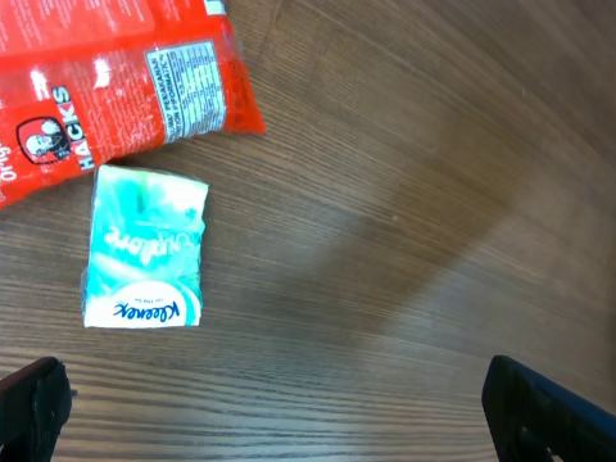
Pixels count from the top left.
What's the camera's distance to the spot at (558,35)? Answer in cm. 38.1 cm
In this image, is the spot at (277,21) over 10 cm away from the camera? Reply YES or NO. YES
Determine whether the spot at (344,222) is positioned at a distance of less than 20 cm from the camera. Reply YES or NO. NO
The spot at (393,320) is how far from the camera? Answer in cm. 32.1 cm
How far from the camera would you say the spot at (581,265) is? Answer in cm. 46.5 cm
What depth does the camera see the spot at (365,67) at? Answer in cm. 27.2 cm
